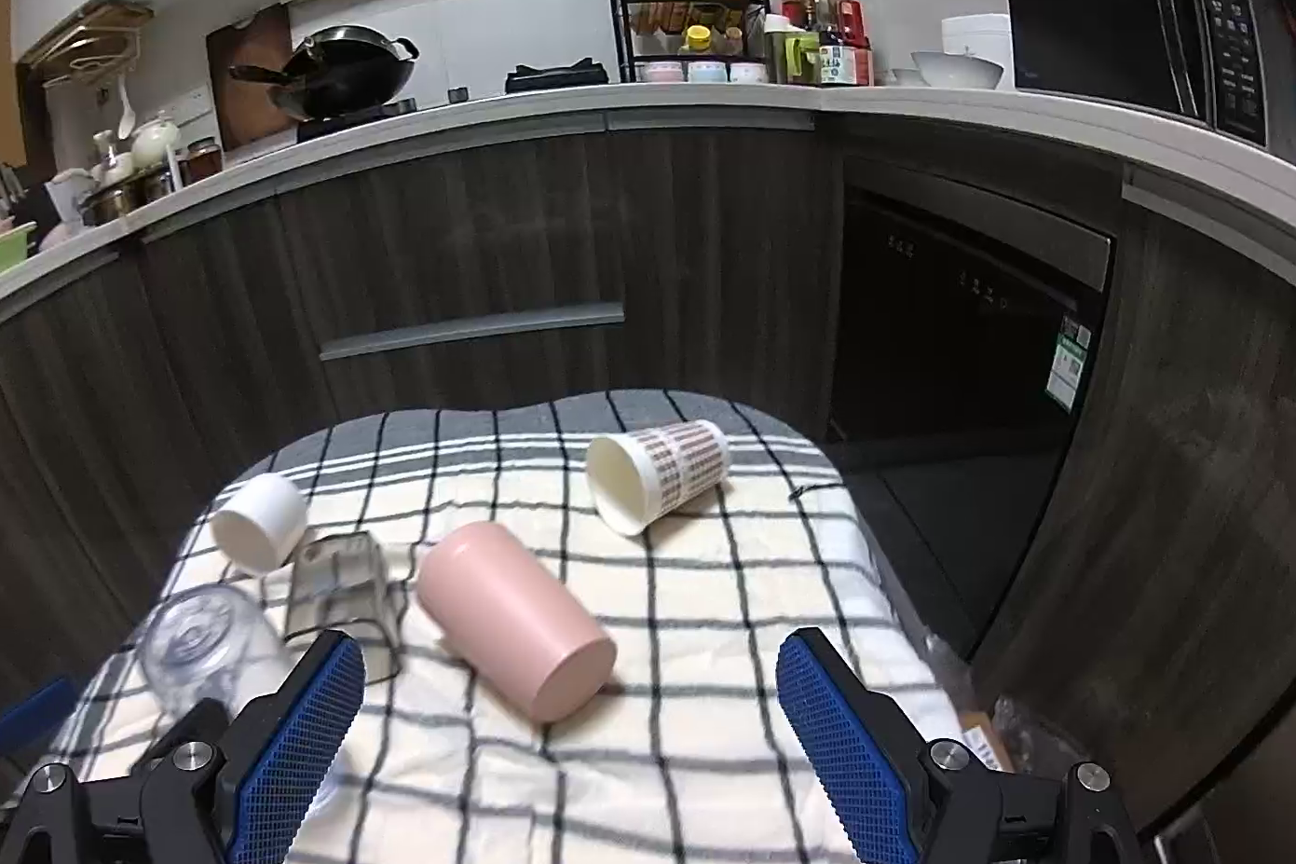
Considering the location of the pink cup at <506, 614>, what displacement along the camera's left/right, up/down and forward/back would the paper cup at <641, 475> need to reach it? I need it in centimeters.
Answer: left: 7.9, then down: 7.1, then back: 8.6
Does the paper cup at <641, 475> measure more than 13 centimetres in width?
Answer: No.
